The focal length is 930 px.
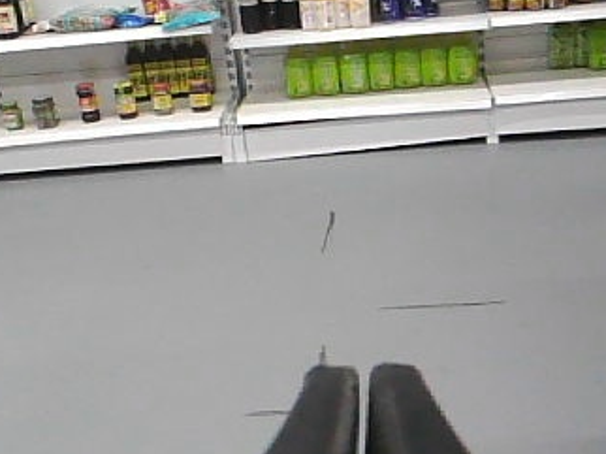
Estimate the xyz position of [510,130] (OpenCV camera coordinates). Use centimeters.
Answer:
(71.8, -33.2, 318.1)

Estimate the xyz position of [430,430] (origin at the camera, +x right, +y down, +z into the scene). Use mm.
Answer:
(13, 22, 98)

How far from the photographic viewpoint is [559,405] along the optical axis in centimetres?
172.5

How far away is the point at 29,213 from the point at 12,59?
85.3cm

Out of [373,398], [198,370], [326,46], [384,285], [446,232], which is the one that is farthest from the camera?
[326,46]

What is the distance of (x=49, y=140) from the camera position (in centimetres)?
329.1

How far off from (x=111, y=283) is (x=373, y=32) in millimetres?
1282

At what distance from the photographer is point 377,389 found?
110 mm

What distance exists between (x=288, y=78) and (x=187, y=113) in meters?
0.39

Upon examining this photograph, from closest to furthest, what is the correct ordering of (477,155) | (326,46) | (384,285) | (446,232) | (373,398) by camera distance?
(373,398), (384,285), (446,232), (477,155), (326,46)

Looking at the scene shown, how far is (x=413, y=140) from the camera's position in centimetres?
322.5

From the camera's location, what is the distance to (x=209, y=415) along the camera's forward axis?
183.9 cm

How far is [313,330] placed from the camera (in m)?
2.11

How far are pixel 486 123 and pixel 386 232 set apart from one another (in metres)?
0.81

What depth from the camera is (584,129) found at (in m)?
3.19

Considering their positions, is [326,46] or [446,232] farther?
[326,46]

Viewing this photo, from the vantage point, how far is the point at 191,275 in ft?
8.02

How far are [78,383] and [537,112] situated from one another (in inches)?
73.20

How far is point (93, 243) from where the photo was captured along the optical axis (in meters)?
2.72

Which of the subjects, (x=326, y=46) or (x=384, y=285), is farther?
(x=326, y=46)

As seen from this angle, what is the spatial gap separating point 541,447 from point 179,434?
2.199 feet

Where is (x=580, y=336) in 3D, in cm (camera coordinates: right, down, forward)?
(58.5, 23.3, 194.6)

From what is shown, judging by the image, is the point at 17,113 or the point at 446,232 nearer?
the point at 446,232
